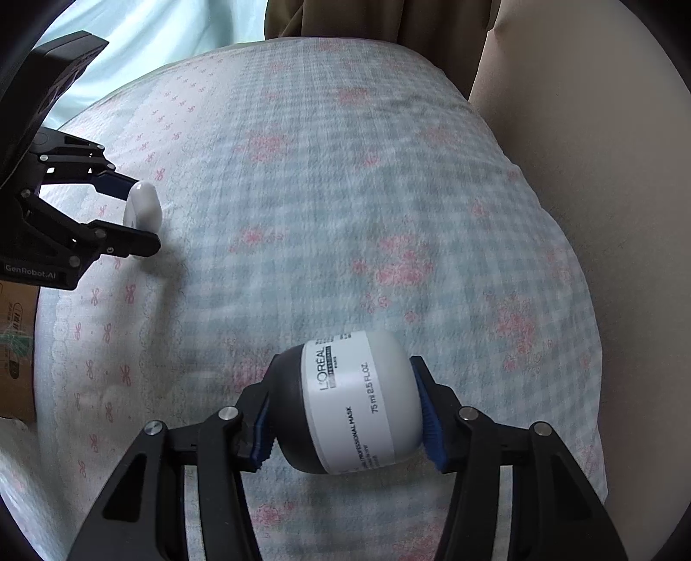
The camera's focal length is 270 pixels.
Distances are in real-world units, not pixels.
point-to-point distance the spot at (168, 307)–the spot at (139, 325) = 1.1 in.
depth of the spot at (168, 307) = 6.0 in.
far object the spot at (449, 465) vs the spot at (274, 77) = The spot at (274, 77).
